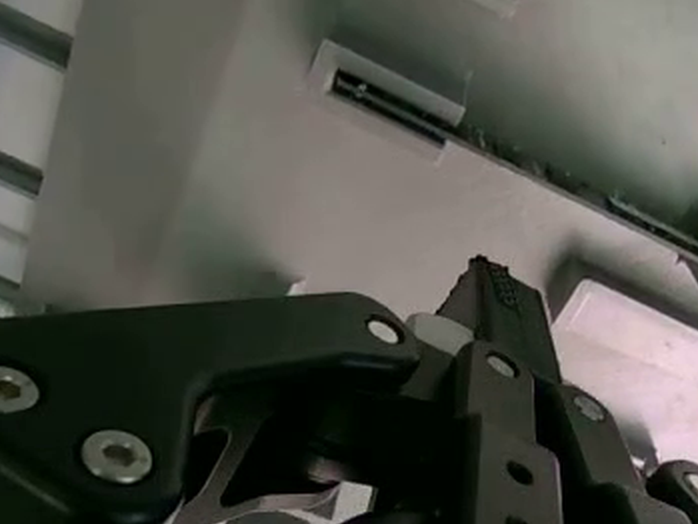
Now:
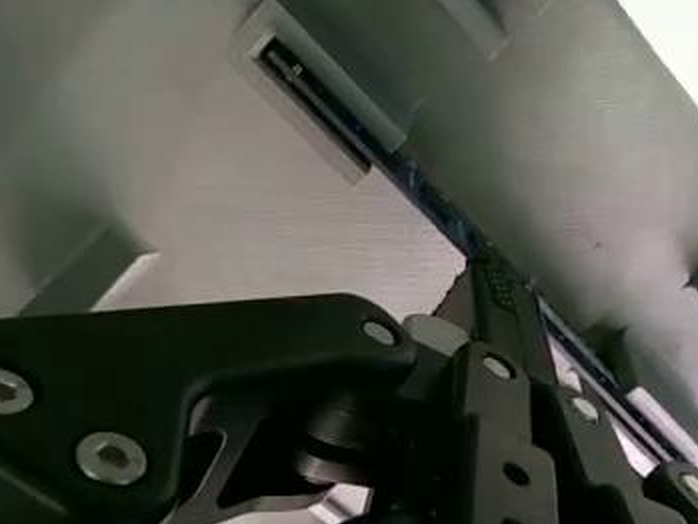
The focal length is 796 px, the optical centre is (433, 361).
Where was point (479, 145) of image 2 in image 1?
[530, 94]
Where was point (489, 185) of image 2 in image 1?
[550, 124]
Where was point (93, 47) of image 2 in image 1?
[207, 131]
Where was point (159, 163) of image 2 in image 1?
[283, 204]
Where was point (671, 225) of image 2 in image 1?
out of view
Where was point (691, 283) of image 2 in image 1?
out of view
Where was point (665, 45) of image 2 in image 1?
out of view
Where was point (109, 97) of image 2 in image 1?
[230, 166]
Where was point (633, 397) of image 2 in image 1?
out of view
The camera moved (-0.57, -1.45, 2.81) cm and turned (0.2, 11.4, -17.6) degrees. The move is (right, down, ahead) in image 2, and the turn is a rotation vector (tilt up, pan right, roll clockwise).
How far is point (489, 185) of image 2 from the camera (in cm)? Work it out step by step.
Same point in image 1: (550, 124)
Lens distortion: small
Corrected for the turn = (550, 124) rotated by (-0.2, -11.4, 17.6) degrees = (458, 153)
Parallax in y = 153 − 185 = -32 px
Pixels from centre = 153 − 361 = -208 px
Depth = (focal length × move down − pixels from centre × move ahead) / parallax = (796 × (-1.45) − (-208) × 2.81) / (-32) = (-1154.2 − (-584.48)) / (-32) = -569.72 / (-32) = 17.8 cm
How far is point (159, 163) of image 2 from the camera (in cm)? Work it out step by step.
Same point in image 1: (283, 204)
Lens distortion: small
Corrected for the turn = (283, 204) rotated by (-0.2, -11.4, 17.6) degrees = (172, 134)
Parallax in y = 134 − 163 = -29 px
Pixels from centre = 134 − 361 = -227 px
Depth = (focal length × move down − pixels from centre × move ahead) / parallax = (796 × (-1.45) − (-227) × 2.81) / (-29) = (-1154.2 − (-637.87)) / (-29) = -516.33 / (-29) = 17.8 cm
